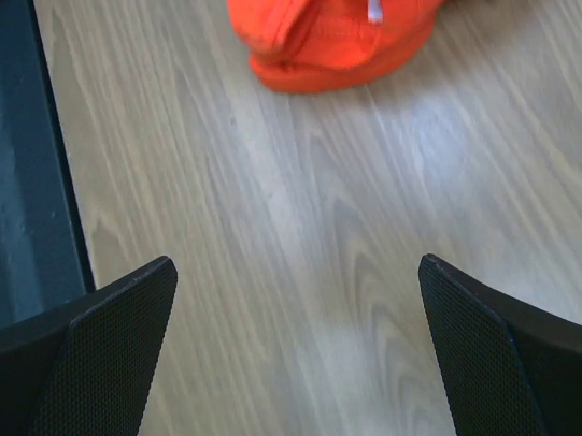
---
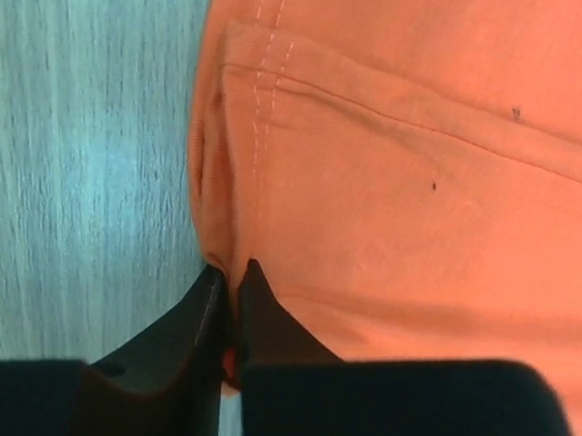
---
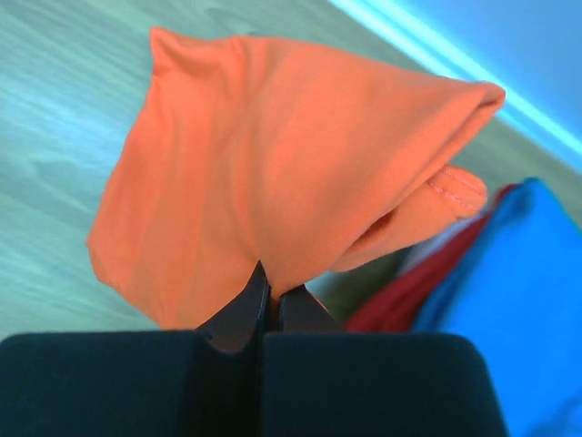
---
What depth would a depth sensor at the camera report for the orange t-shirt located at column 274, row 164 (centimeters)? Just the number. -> 13.4
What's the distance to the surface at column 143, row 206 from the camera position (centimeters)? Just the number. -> 25.1
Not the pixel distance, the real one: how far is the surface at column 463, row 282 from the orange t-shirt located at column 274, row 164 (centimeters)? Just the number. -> 15.3
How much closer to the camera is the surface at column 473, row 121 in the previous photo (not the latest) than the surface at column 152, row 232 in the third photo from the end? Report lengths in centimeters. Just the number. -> 15.4
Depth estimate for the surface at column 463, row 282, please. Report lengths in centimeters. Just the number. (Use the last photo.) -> 21.9
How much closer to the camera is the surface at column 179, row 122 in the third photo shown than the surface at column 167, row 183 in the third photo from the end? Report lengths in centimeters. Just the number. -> 5.0
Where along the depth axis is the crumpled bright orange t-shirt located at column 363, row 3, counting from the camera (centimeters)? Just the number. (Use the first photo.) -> 21.2
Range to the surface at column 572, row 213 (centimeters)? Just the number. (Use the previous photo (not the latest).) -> 15.6
